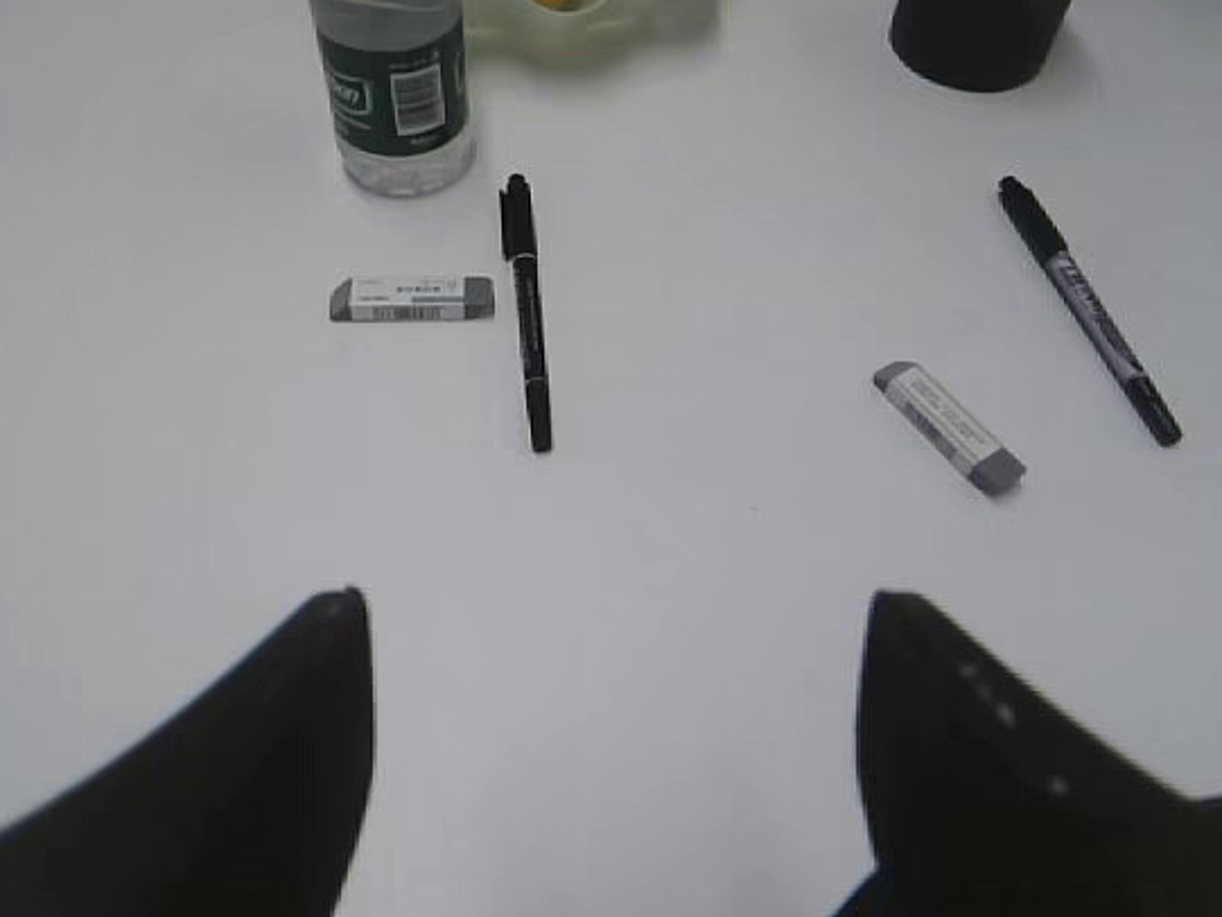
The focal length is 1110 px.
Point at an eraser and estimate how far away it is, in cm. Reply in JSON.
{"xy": [407, 299], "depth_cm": 44.1}
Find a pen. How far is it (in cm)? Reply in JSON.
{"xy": [529, 308], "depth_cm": 44.1}
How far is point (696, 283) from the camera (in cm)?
46.5
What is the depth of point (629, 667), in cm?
36.3
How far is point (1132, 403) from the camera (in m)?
0.432
